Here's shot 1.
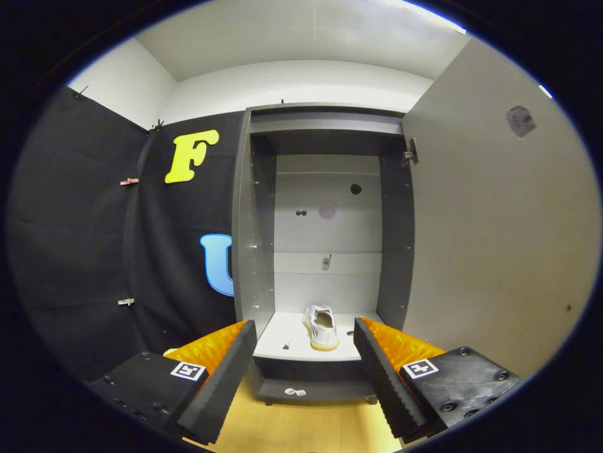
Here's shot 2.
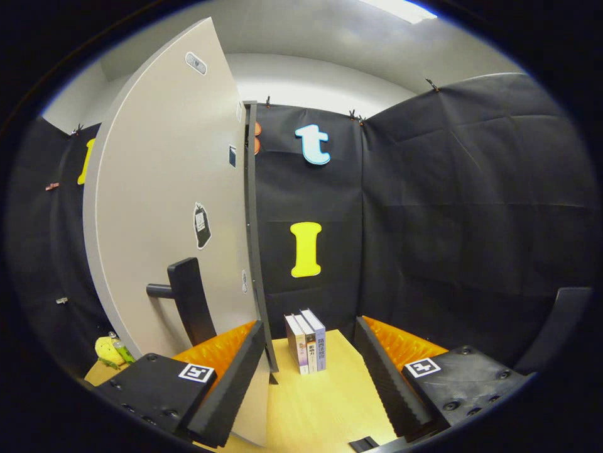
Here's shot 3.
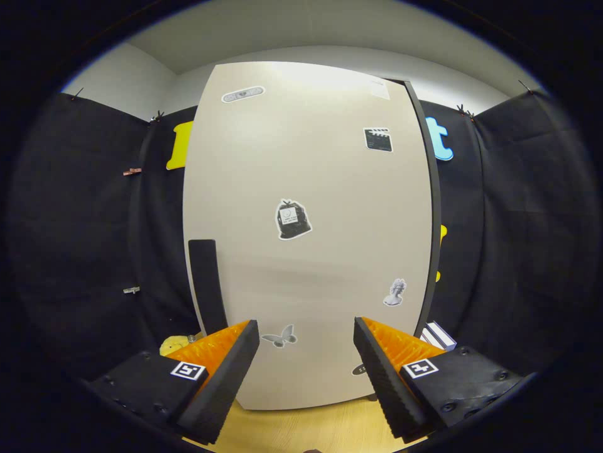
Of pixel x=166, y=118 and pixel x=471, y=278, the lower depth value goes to pixel x=471, y=278.
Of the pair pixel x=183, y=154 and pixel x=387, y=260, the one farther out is pixel x=183, y=154.
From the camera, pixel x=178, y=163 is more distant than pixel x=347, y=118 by 53.7cm.
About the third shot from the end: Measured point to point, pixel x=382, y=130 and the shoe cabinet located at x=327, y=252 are 43.2cm apart.
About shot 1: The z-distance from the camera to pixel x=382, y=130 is 36.8cm.
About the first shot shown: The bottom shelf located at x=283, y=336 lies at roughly 44.5cm from the camera.
